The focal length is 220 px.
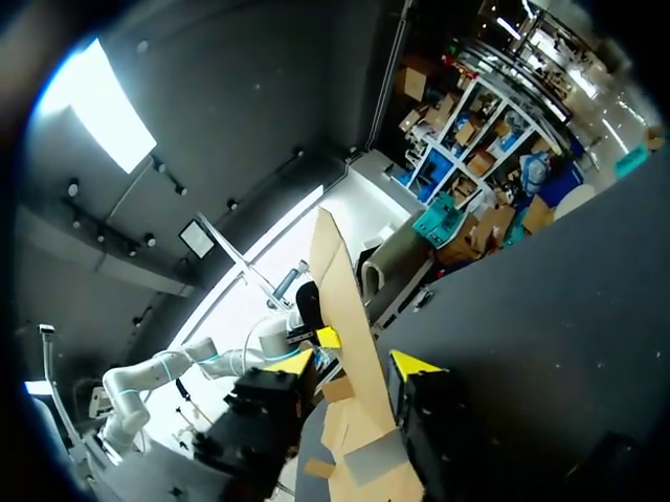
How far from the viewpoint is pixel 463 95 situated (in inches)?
57.99

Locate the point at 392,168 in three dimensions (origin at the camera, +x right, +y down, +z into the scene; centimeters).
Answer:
(75.4, -176.6, 358.2)

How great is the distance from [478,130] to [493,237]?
123.5 cm

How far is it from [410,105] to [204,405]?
5647 millimetres

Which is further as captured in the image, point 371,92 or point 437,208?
point 371,92

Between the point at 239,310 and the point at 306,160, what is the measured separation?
279.7 cm

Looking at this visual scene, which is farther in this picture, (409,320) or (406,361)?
(409,320)

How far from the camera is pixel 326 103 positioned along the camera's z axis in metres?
2.733

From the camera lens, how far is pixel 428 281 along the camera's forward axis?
2175 millimetres

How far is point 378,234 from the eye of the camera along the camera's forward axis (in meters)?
3.482

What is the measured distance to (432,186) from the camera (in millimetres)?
3091

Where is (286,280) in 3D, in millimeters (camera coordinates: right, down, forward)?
(-535, 108, 1802)

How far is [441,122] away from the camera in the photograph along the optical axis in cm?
196.6

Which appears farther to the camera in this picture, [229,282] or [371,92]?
[229,282]

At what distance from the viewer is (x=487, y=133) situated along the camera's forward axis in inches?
67.85

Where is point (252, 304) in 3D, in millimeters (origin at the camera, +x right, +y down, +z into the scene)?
(-1475, 562, 3090)

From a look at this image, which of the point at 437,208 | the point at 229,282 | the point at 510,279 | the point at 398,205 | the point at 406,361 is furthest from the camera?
the point at 398,205

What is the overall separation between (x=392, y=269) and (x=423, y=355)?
62.08 inches

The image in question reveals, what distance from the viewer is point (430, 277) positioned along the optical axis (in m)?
2.187

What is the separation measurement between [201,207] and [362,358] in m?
3.213

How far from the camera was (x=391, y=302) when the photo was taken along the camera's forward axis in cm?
211.6

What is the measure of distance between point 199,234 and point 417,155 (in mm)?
2930

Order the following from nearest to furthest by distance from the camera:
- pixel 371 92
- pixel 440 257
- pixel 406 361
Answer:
pixel 406 361 < pixel 440 257 < pixel 371 92
